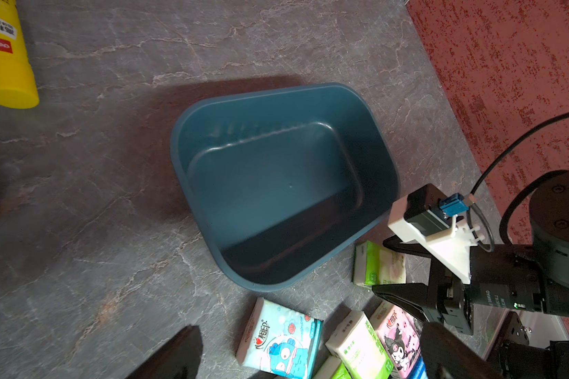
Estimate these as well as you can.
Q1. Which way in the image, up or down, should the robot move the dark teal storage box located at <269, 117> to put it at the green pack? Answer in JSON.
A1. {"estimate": "down"}

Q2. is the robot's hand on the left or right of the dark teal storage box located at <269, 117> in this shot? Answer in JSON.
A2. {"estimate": "right"}

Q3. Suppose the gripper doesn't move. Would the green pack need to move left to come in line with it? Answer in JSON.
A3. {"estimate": true}

